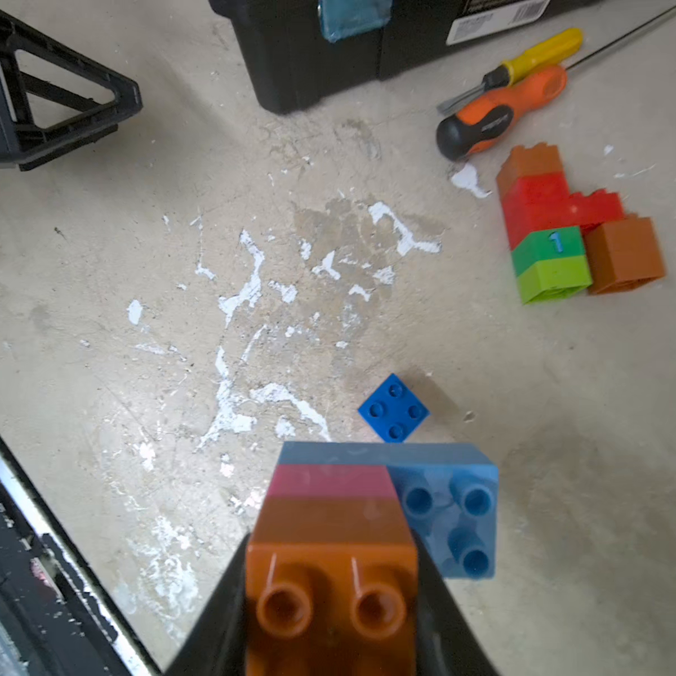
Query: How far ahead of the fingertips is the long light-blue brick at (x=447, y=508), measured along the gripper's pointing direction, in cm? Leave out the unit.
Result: 1.4
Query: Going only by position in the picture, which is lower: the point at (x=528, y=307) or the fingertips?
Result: the fingertips
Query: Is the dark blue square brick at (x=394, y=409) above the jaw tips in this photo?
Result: yes
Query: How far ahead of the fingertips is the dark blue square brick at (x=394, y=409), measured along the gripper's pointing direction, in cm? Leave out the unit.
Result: 12.4
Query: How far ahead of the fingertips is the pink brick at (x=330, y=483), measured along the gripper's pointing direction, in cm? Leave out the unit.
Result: 0.8
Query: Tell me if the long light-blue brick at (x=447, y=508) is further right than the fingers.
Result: yes
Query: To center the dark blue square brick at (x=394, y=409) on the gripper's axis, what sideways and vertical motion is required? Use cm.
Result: 4.1 right and 5.1 down
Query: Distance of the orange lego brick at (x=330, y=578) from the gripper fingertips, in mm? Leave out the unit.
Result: 27
